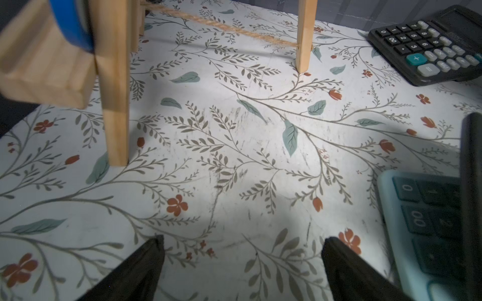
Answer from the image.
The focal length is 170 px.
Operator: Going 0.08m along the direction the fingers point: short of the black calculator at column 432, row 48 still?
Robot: yes
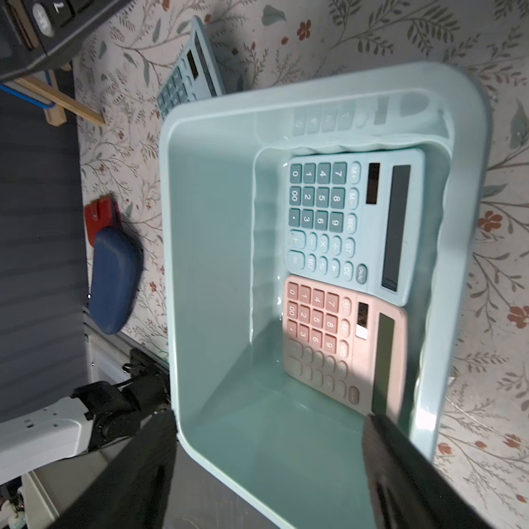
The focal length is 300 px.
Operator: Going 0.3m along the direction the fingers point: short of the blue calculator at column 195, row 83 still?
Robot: yes
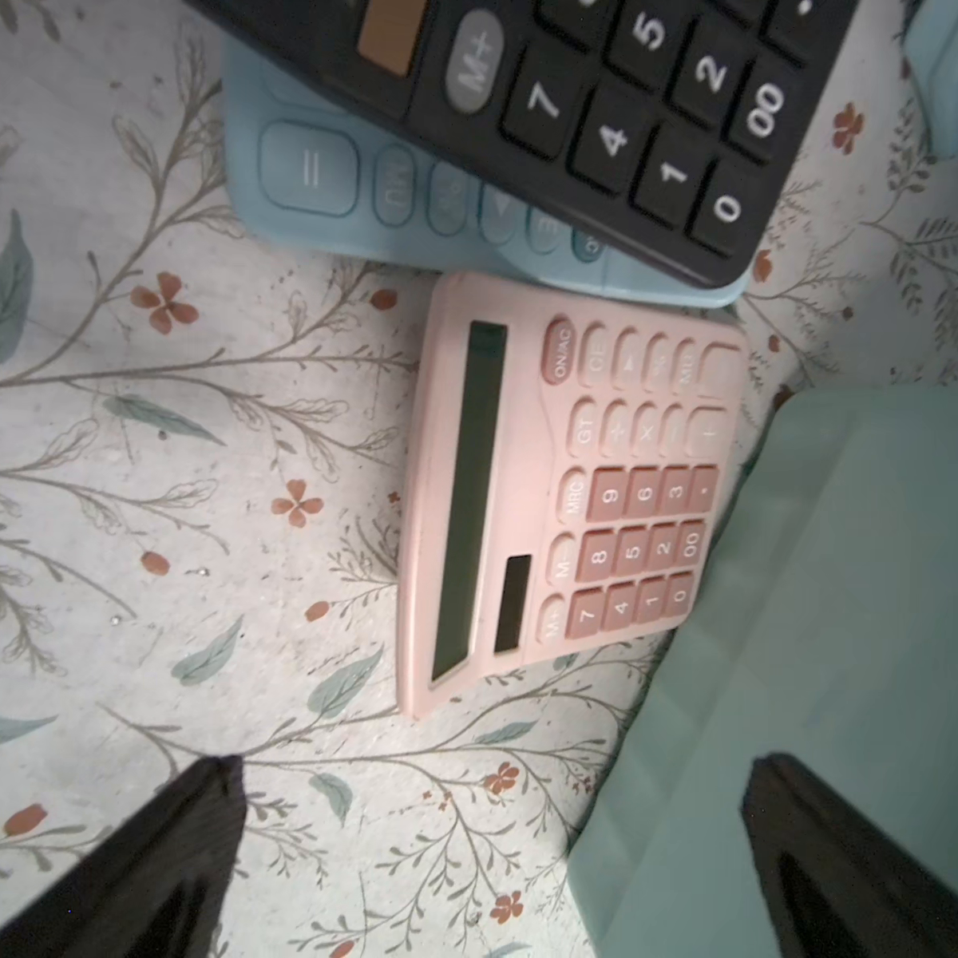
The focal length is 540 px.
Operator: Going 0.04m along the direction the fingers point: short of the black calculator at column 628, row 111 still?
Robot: yes
